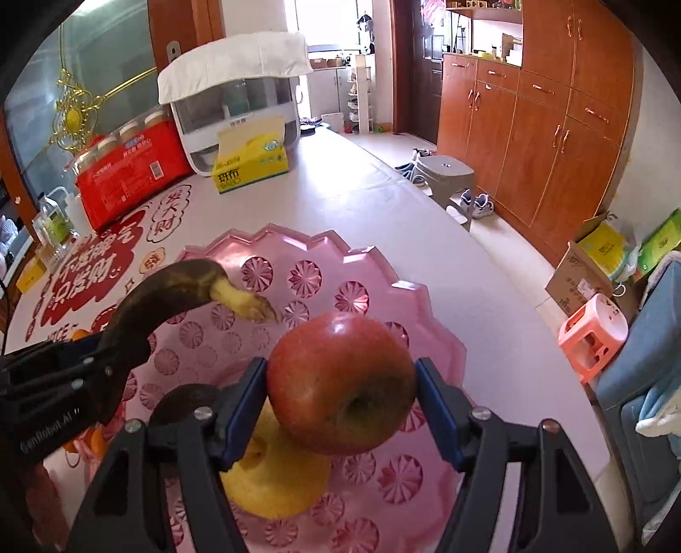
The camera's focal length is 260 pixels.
Question: How far would I have to move to get from the surface at <498, 214> to the surface at <357, 369> in a straight line in metres?
Answer: 1.860 metres

Question: Give the 3D distance separating the surface at <221, 312> and the surface at <317, 287>. Give it in metres.
Answer: 0.088 metres

Question: Tell me the distance between the camera and the surface at <498, 214>. Give it in metres.
Answer: 1.499 metres

Question: How far does the camera sit from the surface at <317, 287> in metres?
Answer: 0.199 metres

Question: Depth of the surface at <247, 283> from the viewer in metres?
Answer: 0.210 metres

